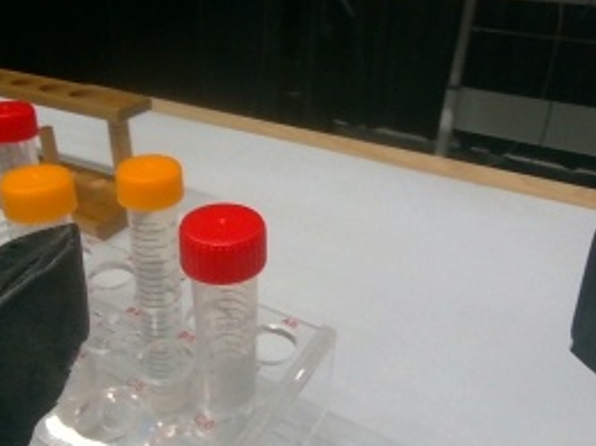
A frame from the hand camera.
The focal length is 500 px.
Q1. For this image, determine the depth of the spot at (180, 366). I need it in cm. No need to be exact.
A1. I'd say 16 cm.

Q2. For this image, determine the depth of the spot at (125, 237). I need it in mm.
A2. Close to 346 mm.

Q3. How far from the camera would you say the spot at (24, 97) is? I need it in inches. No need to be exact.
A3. Depth: 14 in.

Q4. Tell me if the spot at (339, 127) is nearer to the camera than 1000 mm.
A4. No.

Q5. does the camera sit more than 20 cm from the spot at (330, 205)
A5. Yes.

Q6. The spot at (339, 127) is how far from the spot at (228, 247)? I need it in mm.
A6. Close to 2261 mm.

